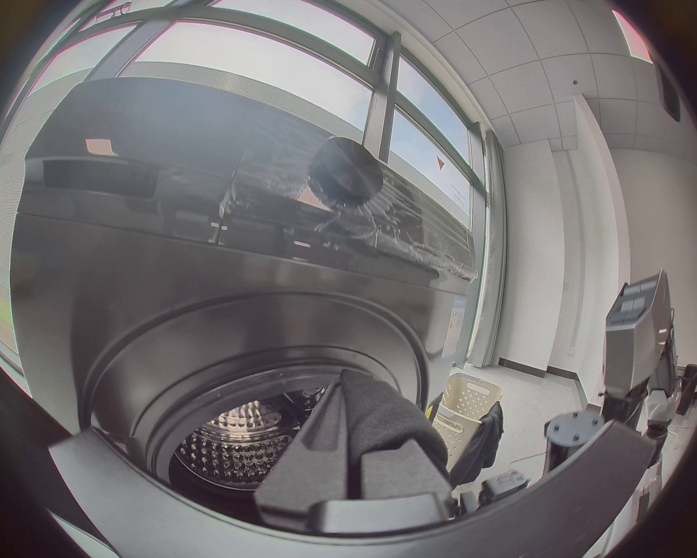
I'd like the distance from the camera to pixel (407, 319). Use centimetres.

Depth: 20.9 centimetres.

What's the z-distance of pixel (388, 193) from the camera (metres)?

Around 0.175 metres.

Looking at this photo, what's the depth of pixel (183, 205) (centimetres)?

Its depth is about 8.4 centimetres.

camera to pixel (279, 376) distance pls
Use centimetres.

Pixel (279, 376) sits about 13.7 centimetres away.

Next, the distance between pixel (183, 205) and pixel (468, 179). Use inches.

Somewhere around 94.9 inches.

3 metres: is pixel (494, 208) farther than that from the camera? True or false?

false

